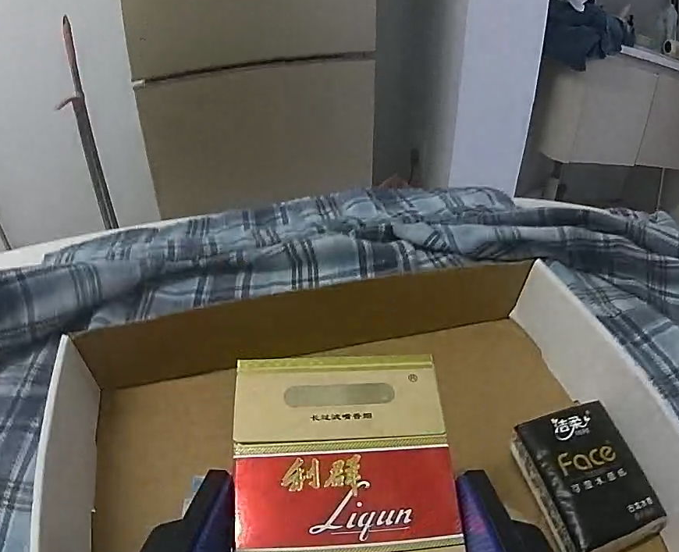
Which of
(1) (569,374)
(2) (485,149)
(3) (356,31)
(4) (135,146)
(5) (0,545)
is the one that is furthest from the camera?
(4) (135,146)

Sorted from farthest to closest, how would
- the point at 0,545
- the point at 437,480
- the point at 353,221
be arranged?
the point at 353,221 → the point at 0,545 → the point at 437,480

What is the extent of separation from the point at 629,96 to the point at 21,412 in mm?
1618

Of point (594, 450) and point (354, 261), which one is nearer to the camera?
point (594, 450)

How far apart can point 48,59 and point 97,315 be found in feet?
4.531

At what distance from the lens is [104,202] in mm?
1234

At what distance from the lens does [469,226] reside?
12.49 inches

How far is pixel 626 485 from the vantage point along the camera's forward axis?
0.501 ft

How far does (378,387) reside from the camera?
0.125 meters

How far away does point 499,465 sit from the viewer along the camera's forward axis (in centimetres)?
18.7

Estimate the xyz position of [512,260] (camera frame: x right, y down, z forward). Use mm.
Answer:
(119, -13, 319)

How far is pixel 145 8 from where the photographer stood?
80.8 cm

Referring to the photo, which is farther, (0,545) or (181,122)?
(181,122)

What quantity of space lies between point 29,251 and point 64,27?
0.928 meters

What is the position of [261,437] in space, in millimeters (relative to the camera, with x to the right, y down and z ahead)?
(-20, 40, 115)

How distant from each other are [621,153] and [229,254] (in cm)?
155.2

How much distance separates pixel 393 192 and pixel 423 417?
29.1 centimetres

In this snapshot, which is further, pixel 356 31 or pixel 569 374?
pixel 356 31

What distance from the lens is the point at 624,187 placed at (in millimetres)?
2017

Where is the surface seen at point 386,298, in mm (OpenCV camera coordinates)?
(23, 11, 232)

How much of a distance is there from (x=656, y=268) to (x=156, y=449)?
325 millimetres

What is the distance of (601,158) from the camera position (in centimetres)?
139.5

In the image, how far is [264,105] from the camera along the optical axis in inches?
39.60
